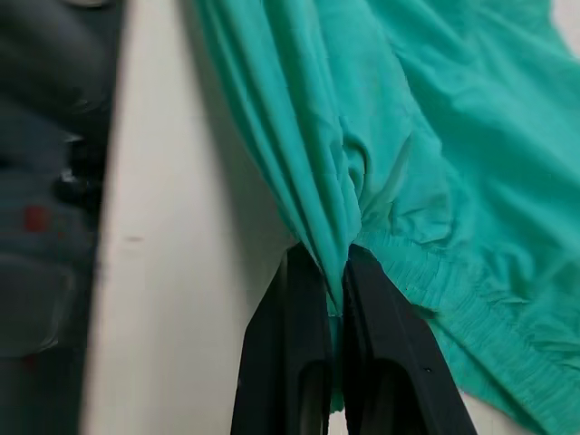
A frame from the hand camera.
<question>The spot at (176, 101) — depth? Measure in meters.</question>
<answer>0.138 meters</answer>
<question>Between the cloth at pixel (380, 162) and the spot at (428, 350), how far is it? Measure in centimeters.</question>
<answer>6.0 centimeters</answer>
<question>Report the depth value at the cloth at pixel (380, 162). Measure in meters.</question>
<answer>0.108 meters</answer>
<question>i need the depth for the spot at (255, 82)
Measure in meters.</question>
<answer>0.088 meters</answer>
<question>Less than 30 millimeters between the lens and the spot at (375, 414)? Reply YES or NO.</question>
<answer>NO</answer>
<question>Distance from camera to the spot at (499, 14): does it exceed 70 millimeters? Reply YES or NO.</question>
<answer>YES</answer>
